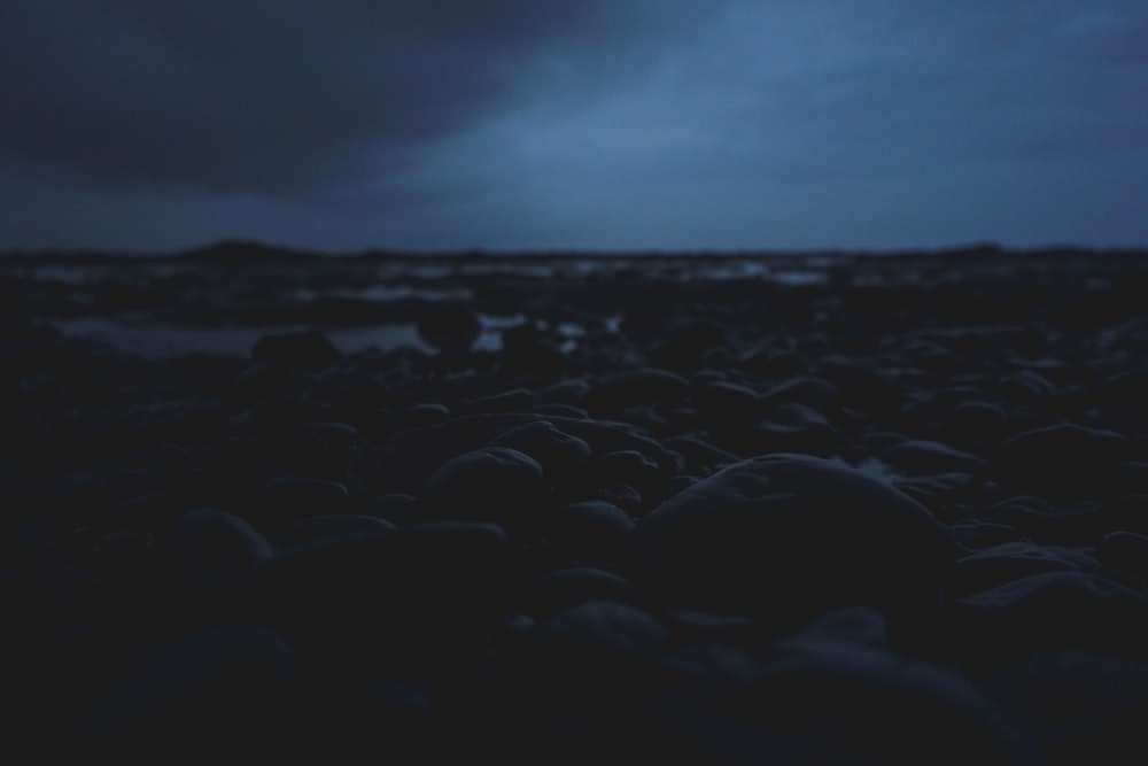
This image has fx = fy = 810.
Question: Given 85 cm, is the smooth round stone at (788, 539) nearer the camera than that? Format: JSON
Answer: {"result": true}

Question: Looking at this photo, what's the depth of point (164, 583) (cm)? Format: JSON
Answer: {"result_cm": 55.3}

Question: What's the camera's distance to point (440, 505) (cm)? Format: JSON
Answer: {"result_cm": 65.7}

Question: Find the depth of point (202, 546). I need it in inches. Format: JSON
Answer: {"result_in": 22.2}

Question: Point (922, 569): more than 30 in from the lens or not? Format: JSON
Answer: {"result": false}

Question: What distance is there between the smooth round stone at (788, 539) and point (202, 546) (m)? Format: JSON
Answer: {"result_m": 0.409}

